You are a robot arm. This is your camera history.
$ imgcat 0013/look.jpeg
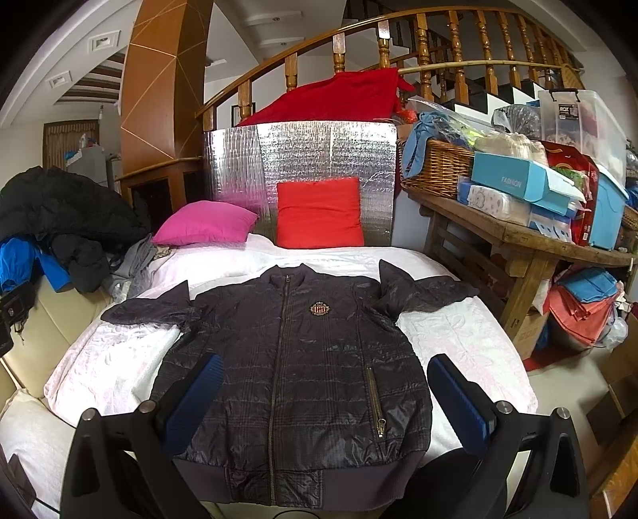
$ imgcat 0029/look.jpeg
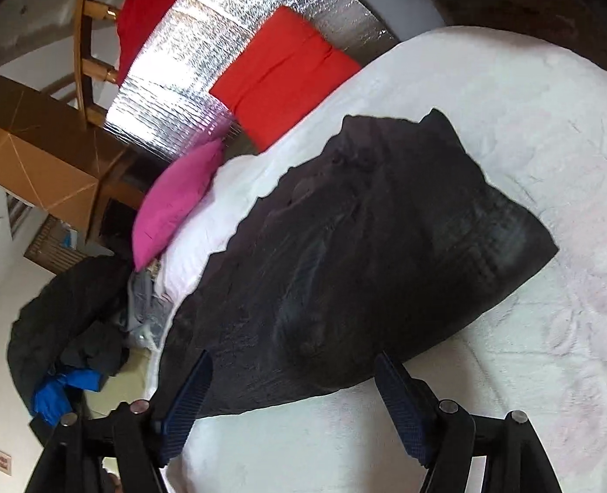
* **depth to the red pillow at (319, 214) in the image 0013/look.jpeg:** 112.5 cm
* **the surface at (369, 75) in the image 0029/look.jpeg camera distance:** 47.4 cm
